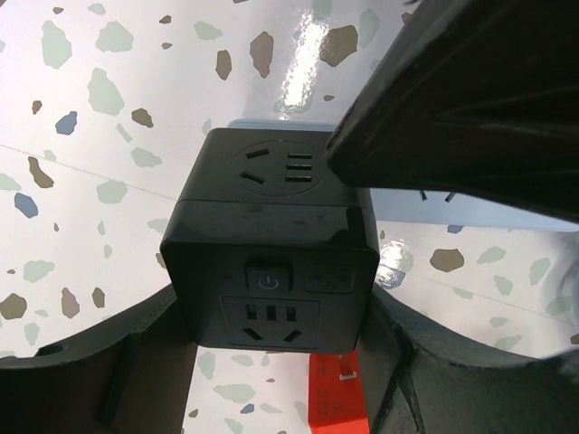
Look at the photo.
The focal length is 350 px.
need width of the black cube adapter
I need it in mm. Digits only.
56

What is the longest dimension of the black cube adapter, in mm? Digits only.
80

